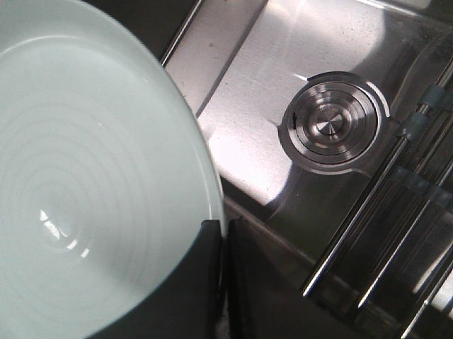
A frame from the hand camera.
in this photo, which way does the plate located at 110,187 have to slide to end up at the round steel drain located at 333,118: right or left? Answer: Right.
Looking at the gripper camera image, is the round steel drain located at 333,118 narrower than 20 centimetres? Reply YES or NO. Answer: YES.
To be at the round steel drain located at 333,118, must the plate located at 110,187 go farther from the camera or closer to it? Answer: Farther.
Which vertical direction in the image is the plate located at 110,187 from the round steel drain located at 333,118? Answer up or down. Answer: Down.
